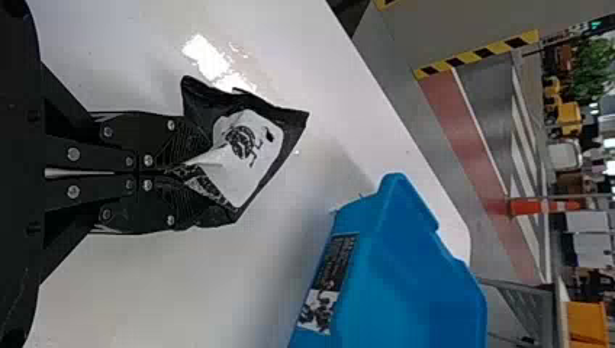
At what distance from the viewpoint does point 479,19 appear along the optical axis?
196.6 centimetres

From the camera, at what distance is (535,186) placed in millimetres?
6554

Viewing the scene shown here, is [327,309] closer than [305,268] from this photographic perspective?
Yes

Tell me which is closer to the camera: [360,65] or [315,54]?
[315,54]

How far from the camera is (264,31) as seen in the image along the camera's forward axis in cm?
30.0

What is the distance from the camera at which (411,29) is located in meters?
2.17

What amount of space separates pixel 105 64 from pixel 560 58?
31.205ft

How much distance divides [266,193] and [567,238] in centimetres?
797.1

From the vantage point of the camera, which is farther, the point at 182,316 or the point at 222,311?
the point at 222,311

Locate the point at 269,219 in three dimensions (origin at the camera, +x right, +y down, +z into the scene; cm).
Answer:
(-3.4, 4.2, 27.8)

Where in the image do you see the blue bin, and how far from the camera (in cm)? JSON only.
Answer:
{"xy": [405, 289], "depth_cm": 43.6}

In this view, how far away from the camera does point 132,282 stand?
19.4 centimetres

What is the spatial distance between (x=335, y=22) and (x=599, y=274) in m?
7.89

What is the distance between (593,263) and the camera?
5879 millimetres

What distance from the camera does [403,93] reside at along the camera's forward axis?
2.31m

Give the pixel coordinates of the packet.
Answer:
[280,145]

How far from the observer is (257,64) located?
0.29 m

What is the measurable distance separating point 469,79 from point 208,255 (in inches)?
163.43

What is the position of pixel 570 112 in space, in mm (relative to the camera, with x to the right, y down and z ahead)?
(5875, -1355, 6945)
